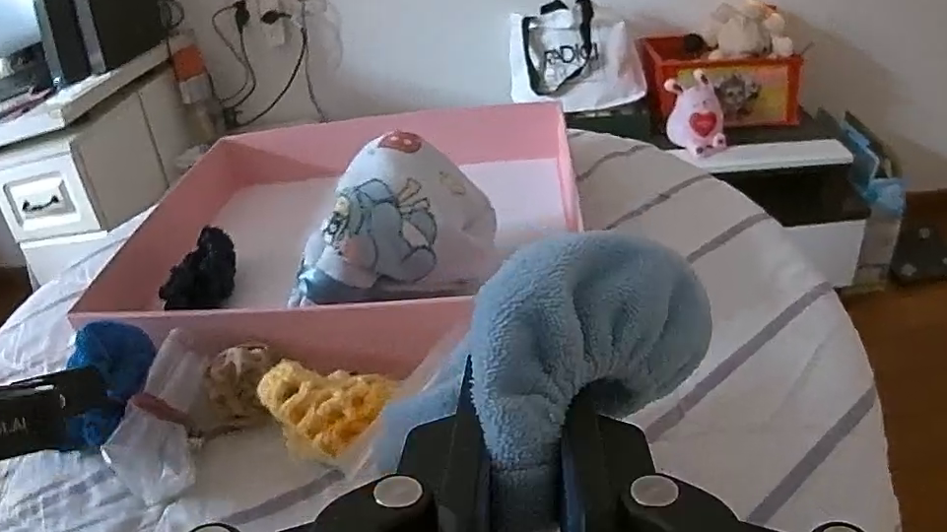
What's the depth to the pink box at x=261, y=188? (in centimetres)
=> 49.9cm
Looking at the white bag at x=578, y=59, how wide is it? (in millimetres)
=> 292mm
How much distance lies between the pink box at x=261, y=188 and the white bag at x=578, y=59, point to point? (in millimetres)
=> 957mm
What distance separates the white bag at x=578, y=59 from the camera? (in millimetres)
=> 1322mm
